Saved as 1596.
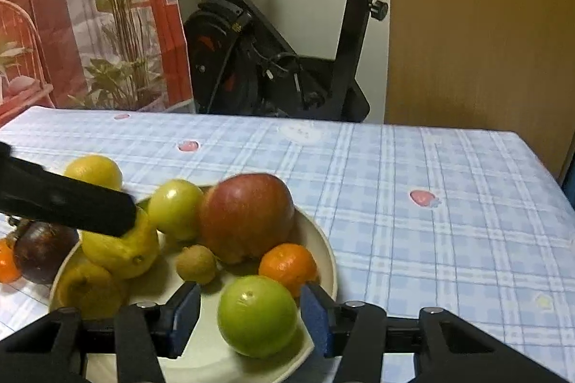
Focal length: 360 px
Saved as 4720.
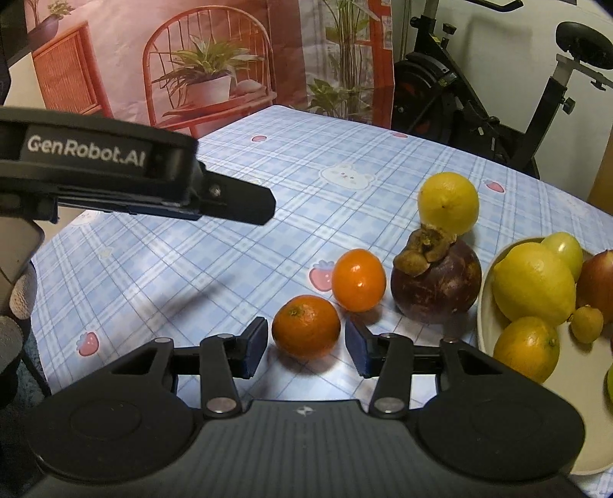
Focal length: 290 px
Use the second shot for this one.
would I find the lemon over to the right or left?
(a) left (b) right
b
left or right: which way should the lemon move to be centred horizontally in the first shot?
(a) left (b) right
b
